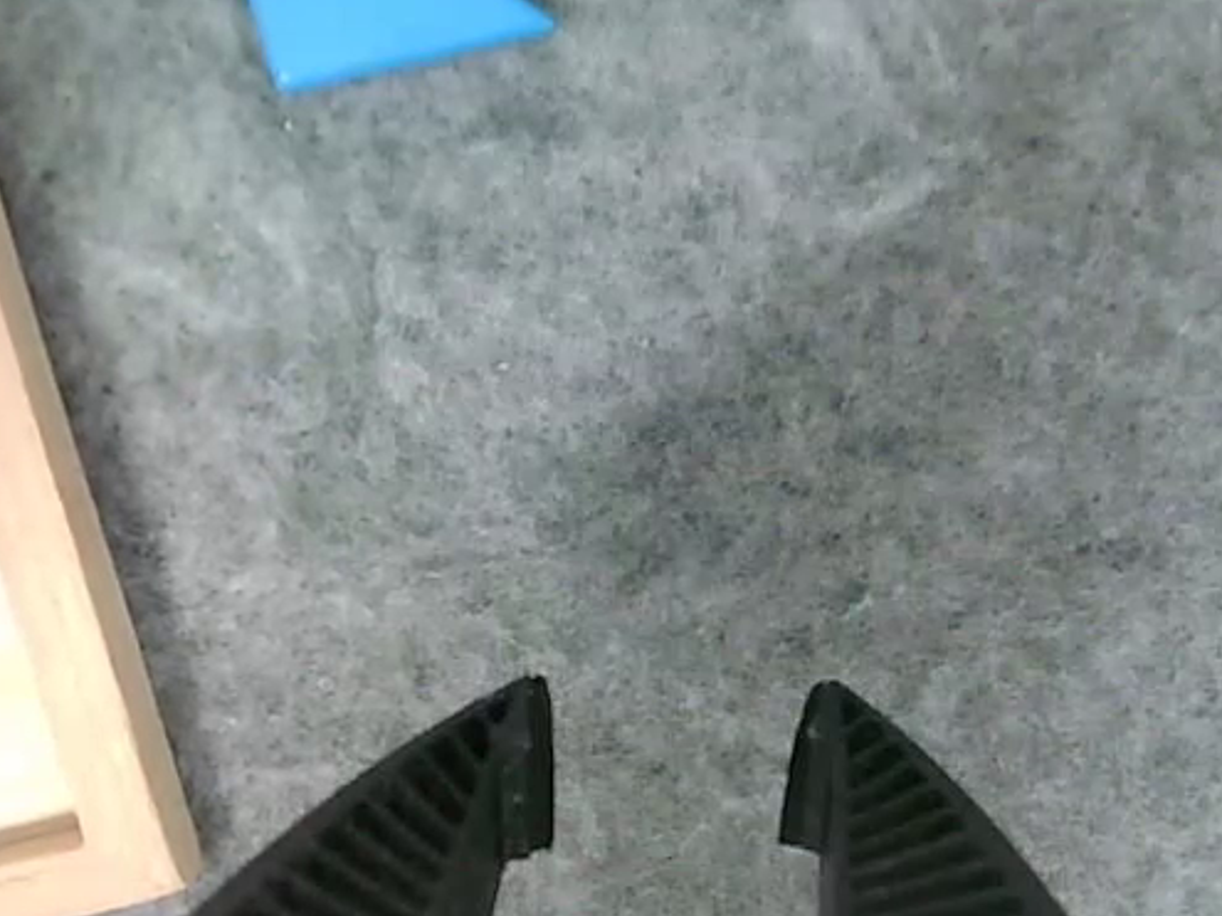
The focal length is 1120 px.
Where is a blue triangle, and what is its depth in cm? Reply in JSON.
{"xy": [341, 11], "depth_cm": 13.5}
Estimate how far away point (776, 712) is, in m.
0.158
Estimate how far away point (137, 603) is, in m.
0.153
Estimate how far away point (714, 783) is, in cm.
15.9
